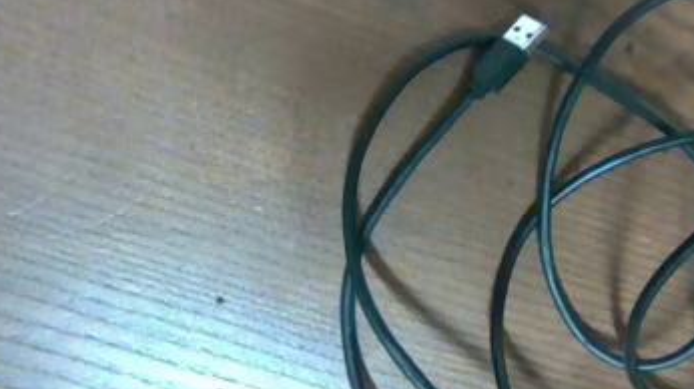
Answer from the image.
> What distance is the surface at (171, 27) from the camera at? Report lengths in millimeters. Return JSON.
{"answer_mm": 226}
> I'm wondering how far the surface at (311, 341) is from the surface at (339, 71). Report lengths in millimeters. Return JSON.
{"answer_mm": 94}
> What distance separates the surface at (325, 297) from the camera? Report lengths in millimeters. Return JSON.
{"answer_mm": 231}
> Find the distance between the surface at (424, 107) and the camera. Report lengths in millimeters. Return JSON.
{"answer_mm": 233}
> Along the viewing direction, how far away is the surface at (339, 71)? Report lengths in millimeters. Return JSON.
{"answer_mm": 230}
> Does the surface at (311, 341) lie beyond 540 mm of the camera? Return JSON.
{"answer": false}
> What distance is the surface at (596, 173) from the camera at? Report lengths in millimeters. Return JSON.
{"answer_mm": 233}
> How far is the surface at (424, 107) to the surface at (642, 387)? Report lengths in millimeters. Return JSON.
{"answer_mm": 136}
